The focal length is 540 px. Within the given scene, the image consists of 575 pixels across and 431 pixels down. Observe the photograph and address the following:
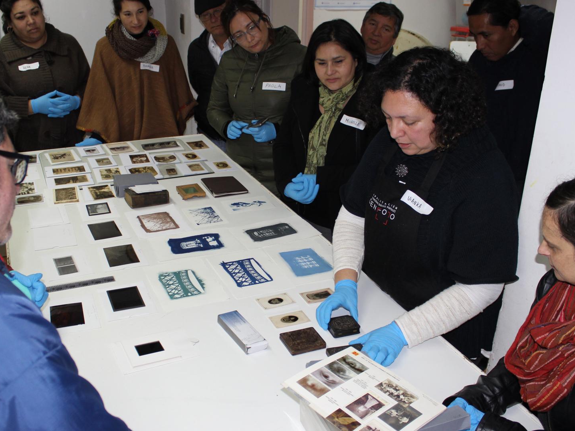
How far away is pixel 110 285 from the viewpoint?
205cm

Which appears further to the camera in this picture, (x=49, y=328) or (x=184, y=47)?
(x=184, y=47)

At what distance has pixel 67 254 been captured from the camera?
2.26m

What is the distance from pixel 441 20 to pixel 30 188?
446cm

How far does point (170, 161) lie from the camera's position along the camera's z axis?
11.2 ft

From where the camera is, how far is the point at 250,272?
85.6 inches

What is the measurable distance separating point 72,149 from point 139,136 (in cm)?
59

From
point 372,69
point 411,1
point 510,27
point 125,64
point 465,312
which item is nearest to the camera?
point 465,312

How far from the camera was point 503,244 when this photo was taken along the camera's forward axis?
1726mm

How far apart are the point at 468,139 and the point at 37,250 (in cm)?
177

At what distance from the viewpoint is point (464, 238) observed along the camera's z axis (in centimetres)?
175

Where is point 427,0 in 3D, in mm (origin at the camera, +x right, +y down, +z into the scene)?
(1415, -2182, 5525)

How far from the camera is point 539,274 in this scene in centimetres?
213

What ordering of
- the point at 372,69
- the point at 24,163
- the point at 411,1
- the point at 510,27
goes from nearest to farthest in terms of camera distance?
1. the point at 24,163
2. the point at 372,69
3. the point at 510,27
4. the point at 411,1

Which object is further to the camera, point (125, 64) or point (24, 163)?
point (125, 64)

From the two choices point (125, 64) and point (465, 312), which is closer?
point (465, 312)

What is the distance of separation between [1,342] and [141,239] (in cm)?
158

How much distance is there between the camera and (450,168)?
1810mm

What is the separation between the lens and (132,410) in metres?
1.45

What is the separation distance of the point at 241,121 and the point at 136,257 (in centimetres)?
150

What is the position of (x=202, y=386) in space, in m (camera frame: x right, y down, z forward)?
(-0.24, 0.49, 1.55)

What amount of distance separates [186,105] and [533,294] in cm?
290

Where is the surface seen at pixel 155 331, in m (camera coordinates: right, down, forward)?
(-0.44, 0.39, 1.79)
